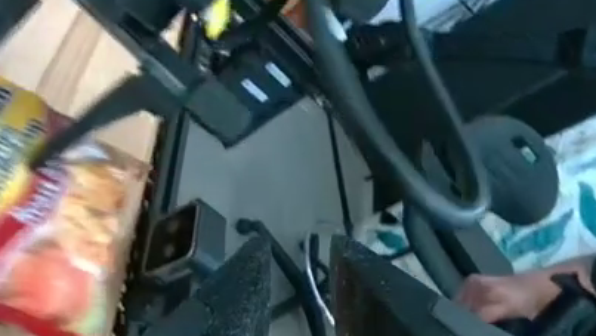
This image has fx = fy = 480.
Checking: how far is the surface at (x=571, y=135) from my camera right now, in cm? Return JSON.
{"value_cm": 245.9}
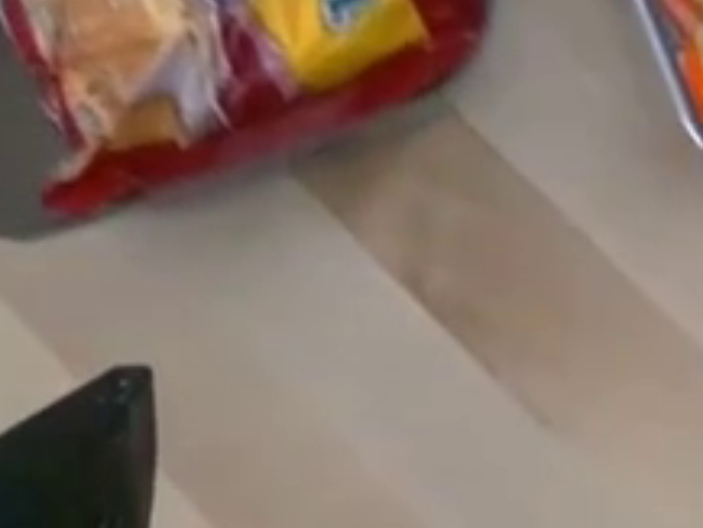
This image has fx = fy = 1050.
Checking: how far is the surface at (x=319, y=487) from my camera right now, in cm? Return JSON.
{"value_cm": 32.3}
